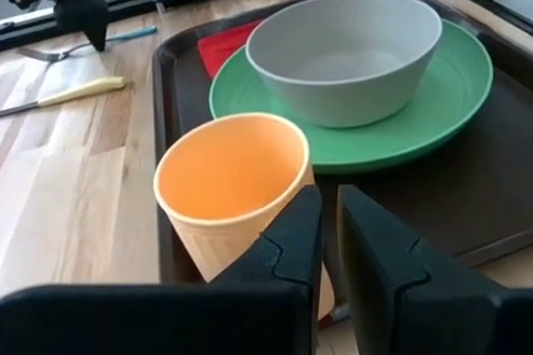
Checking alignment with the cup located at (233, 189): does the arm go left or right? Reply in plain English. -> The answer is left.
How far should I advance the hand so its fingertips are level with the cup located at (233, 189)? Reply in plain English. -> Approx. 145 millimeters.
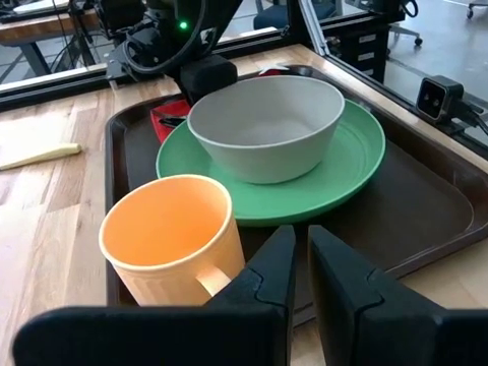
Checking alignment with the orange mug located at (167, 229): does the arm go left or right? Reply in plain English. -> The answer is left.
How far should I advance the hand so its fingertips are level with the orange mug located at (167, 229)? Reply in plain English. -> Approx. 135 millimeters.
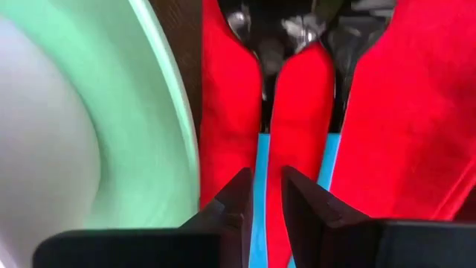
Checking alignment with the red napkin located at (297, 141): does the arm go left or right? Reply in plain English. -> The answer is right.
